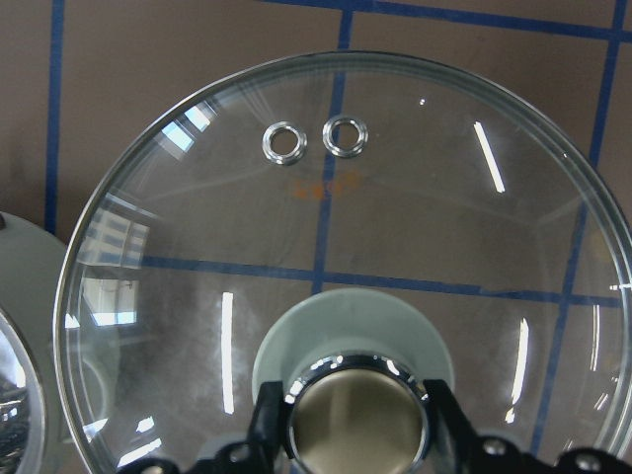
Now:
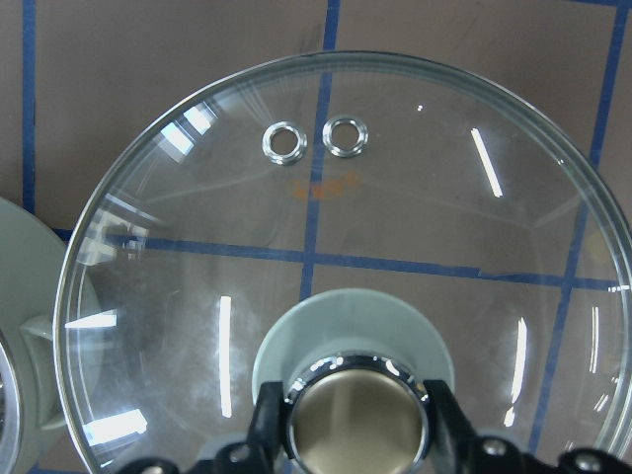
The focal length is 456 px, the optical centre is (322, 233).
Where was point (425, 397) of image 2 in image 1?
moved
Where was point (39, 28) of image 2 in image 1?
[66, 61]
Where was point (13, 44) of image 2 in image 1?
[40, 76]
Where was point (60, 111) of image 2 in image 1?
[83, 138]
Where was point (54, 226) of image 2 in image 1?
hidden
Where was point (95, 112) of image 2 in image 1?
[116, 139]
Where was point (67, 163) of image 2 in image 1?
[88, 187]
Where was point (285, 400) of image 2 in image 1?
moved
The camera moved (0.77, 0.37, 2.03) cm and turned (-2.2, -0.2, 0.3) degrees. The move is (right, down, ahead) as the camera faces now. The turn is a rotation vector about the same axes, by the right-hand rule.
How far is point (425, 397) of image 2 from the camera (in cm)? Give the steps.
In image 1: it moved, so can't triangulate
Depth by eye: about 14.1 cm
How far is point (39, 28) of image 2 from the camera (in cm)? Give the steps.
In image 1: (66, 61)
Lens distortion: small
With the camera's turn undone = (66, 61) rotated by (2.2, 0.2, -0.3) degrees = (63, 42)
Disparity in x = 63 - 39 = 24 px
Pixels from centre = 63 - 322 = -259 px
Depth = (focal length * move right - pixels from centre * move ahead) / disparity = (456 * 0.77 - (-259) * 2.03) / 24 = (351.12 - (-525.77)) / 24 = 876.89 / 24 = 36.5 cm
